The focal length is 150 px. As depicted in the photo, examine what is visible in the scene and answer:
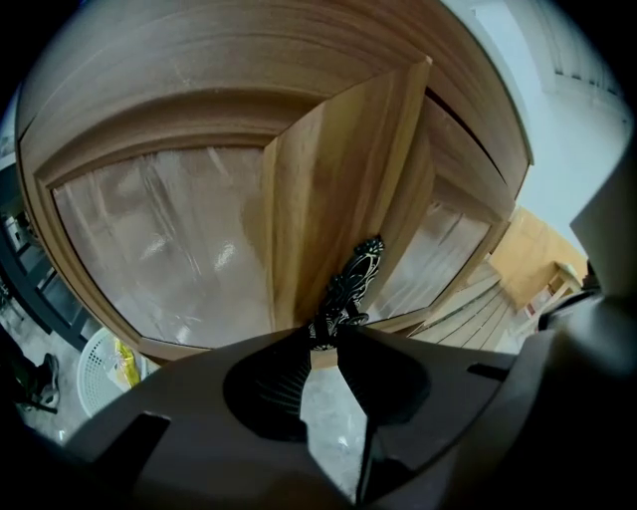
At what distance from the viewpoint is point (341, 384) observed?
0.471 m

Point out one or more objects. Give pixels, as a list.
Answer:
- wood door (338, 179)

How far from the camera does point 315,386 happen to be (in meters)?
0.455
